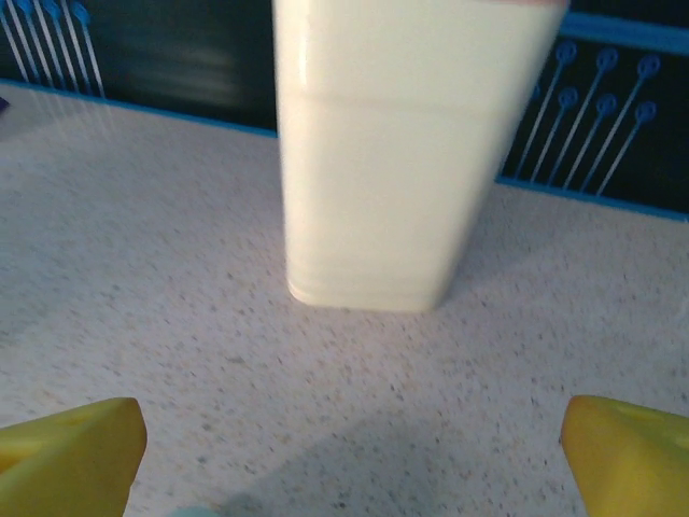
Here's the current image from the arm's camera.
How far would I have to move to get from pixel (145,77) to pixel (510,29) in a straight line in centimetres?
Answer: 48.0 centimeters.
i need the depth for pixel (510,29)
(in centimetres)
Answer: 17.0 centimeters.
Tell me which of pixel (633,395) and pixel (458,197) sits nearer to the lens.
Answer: Pixel (458,197).
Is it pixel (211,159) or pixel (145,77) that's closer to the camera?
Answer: Pixel (211,159).
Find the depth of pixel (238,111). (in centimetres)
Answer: 51.2 centimeters.
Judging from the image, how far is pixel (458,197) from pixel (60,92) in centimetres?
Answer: 55.2 centimeters.
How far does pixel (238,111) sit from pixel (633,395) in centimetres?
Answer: 48.2 centimeters.
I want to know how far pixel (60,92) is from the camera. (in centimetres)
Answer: 53.1 centimeters.
